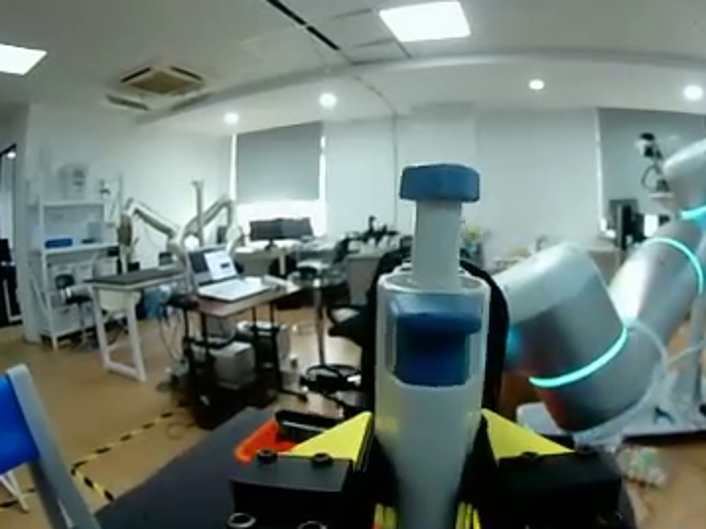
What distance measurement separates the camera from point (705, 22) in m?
1.839

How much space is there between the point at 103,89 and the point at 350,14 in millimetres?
2803

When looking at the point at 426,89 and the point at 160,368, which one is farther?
the point at 426,89

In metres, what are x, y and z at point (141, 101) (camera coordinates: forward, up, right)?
(4.143, 1.824, -2.521)

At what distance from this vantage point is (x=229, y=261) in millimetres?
2498

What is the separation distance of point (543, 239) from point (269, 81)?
3223 millimetres

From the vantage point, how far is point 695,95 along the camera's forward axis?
319.3 centimetres

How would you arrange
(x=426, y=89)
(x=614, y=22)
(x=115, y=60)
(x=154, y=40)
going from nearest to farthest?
(x=614, y=22) → (x=154, y=40) → (x=115, y=60) → (x=426, y=89)

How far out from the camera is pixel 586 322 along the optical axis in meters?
0.283

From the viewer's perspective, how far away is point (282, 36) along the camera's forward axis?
301.9cm

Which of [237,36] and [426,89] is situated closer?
[237,36]

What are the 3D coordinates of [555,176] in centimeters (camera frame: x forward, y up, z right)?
(466.2, 109.7, 247.0)

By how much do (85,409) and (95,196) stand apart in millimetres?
2935

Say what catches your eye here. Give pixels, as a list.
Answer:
- pipette [426, 419]

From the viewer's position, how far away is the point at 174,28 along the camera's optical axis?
260.9 cm

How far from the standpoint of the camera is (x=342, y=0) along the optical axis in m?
2.476

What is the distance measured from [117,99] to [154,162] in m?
1.354

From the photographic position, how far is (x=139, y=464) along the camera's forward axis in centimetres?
173.4
